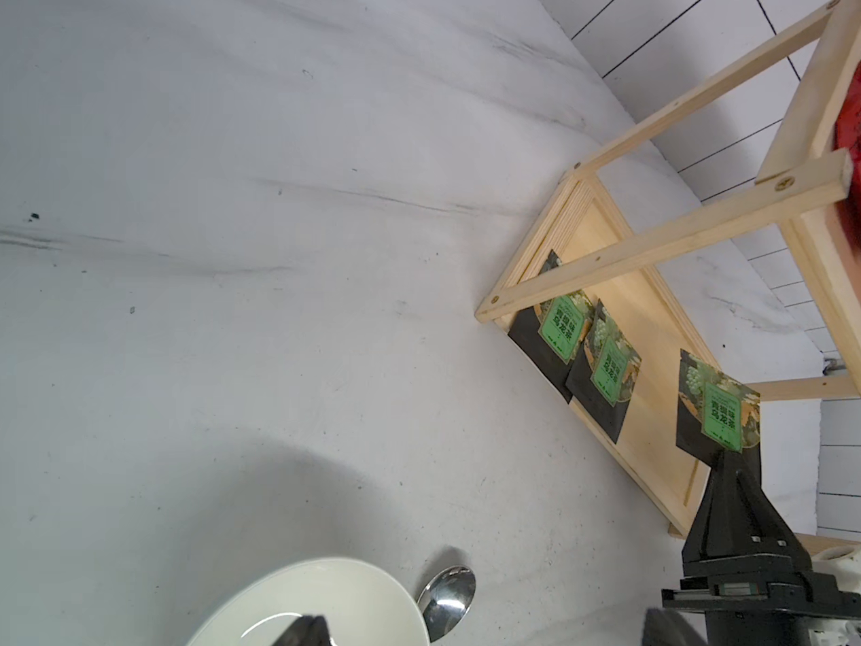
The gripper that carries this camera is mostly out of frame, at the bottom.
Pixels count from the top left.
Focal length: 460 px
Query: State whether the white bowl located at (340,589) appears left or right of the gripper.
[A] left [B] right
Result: [A] left
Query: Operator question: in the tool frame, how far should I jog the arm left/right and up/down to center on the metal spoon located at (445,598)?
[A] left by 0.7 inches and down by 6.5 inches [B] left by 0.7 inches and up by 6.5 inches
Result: [A] left by 0.7 inches and down by 6.5 inches
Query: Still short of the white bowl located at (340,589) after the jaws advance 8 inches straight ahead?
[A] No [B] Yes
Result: [A] No
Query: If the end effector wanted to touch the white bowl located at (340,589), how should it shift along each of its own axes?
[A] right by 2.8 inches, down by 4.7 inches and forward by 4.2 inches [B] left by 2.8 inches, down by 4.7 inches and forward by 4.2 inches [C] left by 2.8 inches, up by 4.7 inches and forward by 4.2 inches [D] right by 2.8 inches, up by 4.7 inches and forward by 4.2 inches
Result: [B] left by 2.8 inches, down by 4.7 inches and forward by 4.2 inches
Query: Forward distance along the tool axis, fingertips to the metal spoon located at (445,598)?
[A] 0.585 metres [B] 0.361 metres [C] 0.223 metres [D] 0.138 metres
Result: [D] 0.138 metres
